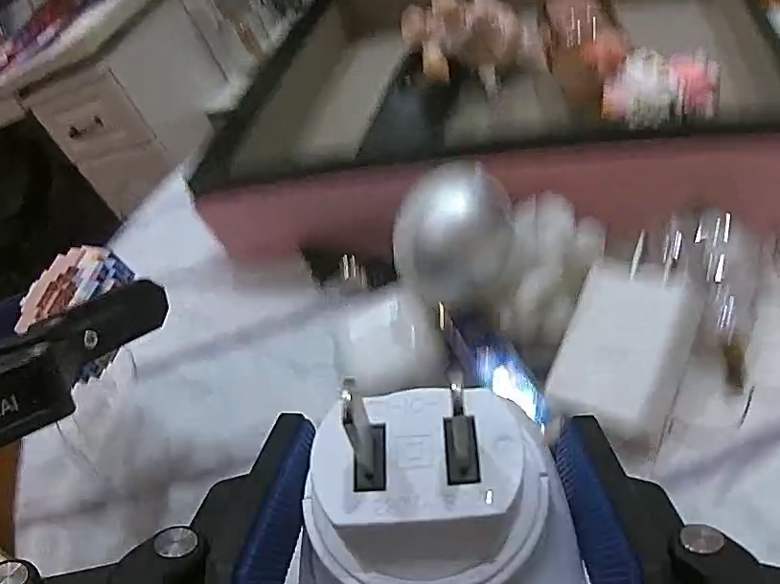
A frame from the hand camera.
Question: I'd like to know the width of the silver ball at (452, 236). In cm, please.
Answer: 4.1 centimetres

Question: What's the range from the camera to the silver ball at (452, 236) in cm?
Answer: 19.5 centimetres

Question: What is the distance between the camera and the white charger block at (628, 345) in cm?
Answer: 17.9 centimetres

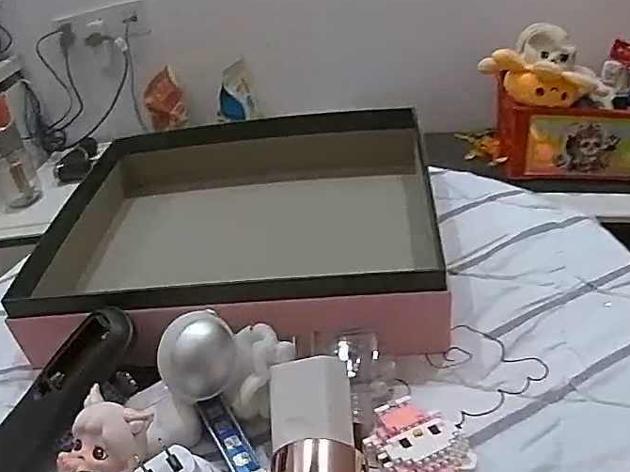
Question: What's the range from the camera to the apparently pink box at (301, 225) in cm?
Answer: 45.1 centimetres

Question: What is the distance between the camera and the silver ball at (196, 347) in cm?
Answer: 28.9 centimetres

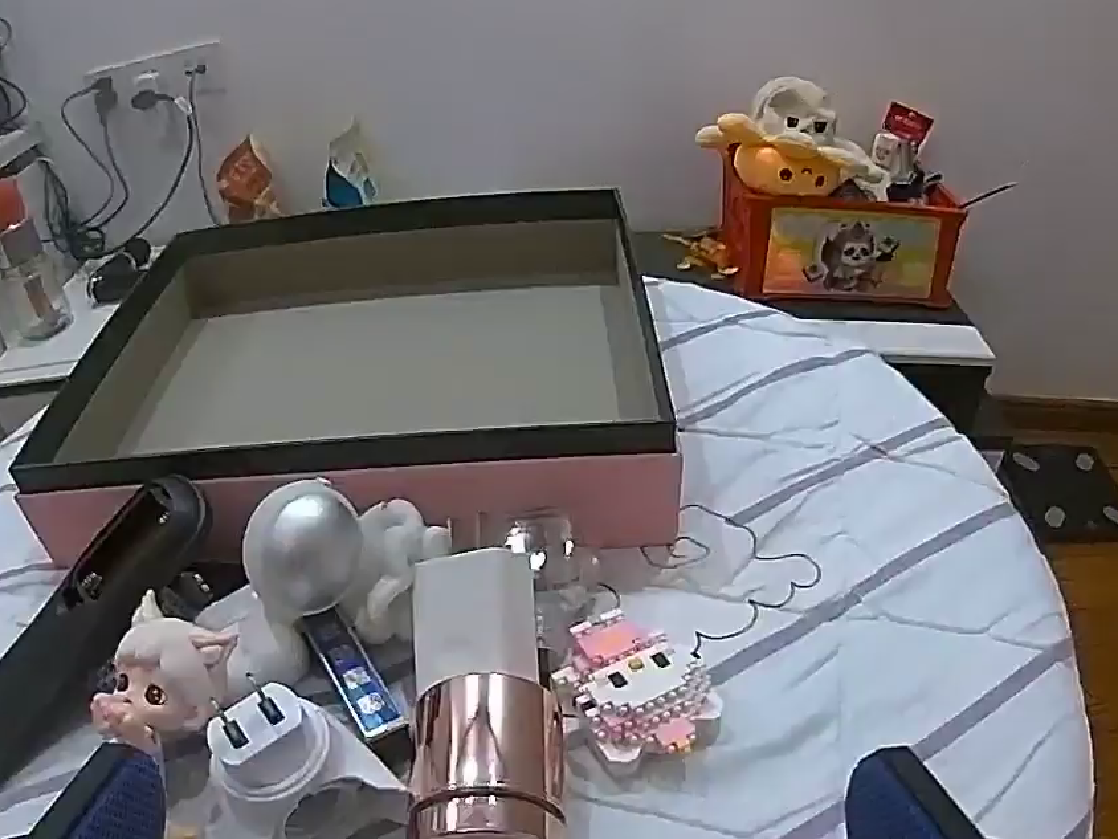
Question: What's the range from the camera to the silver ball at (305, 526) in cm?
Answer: 27.4 centimetres

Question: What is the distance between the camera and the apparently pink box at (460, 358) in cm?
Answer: 42.8 centimetres

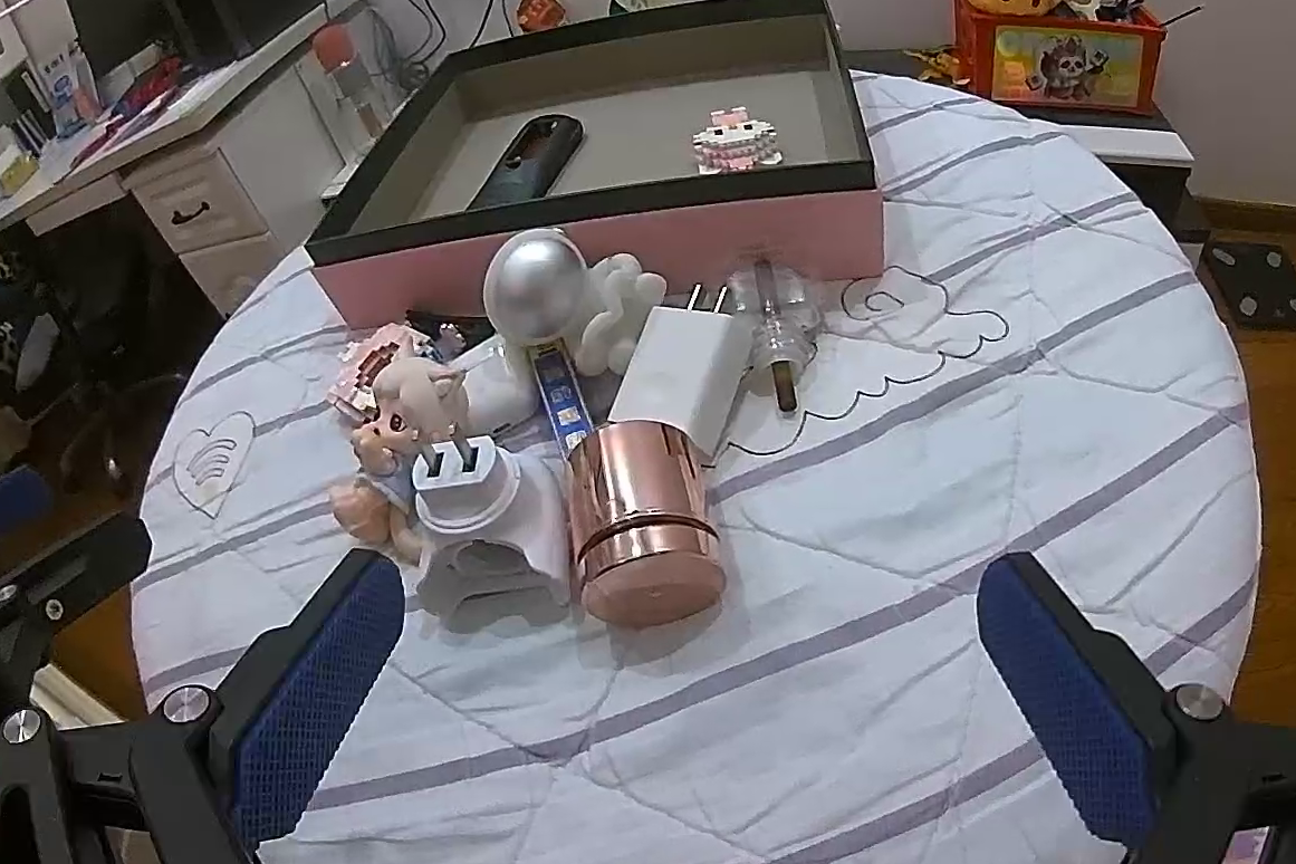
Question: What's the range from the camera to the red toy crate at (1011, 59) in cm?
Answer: 89.0 centimetres

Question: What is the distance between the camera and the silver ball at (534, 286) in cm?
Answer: 26.1 centimetres

